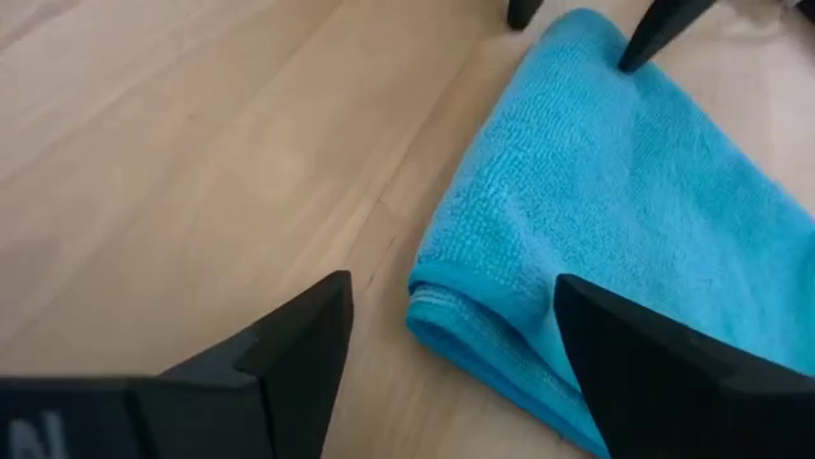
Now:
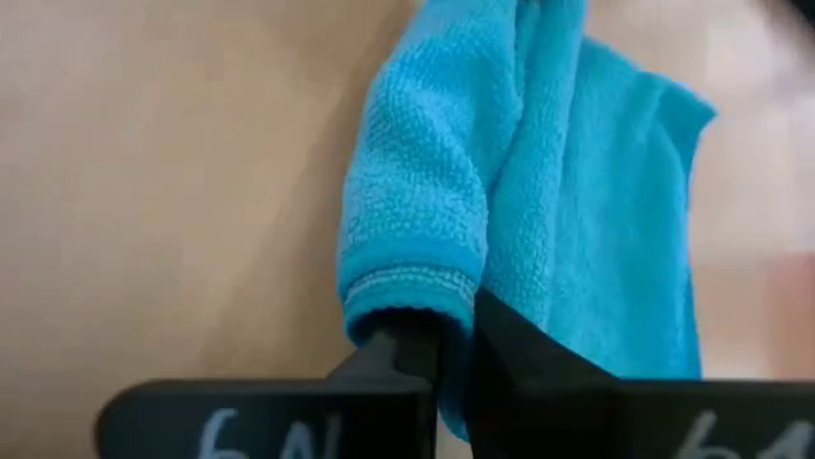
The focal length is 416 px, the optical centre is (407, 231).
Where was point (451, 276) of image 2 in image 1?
moved
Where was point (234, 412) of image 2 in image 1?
on the gripper
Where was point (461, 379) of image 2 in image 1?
on the gripper
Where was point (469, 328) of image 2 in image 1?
on the gripper
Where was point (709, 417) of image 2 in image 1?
on the gripper
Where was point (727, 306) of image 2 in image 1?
hidden
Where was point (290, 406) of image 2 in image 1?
on the gripper
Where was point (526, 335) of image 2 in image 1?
on the gripper
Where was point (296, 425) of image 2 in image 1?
on the gripper
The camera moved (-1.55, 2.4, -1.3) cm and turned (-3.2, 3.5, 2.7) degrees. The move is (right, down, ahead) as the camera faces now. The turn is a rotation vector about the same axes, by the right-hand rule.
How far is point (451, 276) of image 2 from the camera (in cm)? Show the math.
In image 1: it moved, so can't triangulate
Estimated depth ≈ 8.4 cm
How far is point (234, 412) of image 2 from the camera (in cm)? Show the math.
In image 1: it moves with the camera, so can't triangulate
Estimated depth ≈ 3.5 cm
